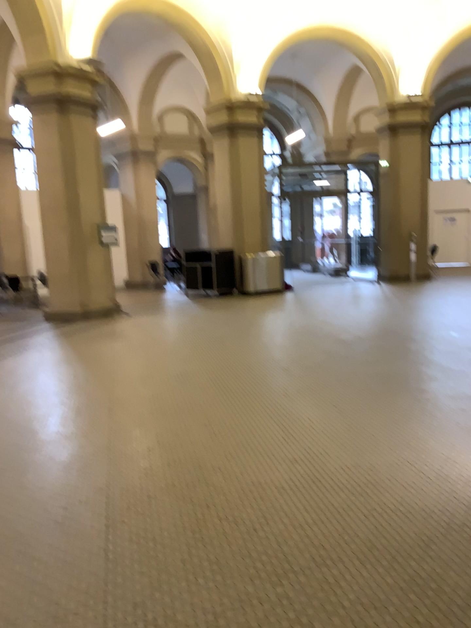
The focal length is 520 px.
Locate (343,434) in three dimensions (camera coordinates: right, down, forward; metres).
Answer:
(0.79, 0.90, 3.86)

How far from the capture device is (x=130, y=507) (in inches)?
117

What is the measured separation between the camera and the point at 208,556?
2477 millimetres

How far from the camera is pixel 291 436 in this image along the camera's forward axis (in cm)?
387

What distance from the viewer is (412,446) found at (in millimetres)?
3582

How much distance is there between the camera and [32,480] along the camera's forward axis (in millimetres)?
3375

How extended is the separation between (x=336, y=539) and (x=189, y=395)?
2.57 m

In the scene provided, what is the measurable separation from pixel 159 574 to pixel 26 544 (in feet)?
2.52

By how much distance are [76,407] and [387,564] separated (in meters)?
3.18

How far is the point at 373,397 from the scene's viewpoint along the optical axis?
181 inches

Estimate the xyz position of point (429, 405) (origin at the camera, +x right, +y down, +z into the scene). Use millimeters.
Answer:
(1604, 771, 4352)

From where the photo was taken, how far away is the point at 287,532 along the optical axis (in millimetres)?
2639

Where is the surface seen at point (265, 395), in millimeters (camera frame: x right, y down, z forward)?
(263, 766, 4836)

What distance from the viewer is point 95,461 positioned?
3.60m

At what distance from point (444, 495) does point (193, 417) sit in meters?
2.10

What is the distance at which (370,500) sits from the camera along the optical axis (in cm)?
291

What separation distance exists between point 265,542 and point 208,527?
1.06ft
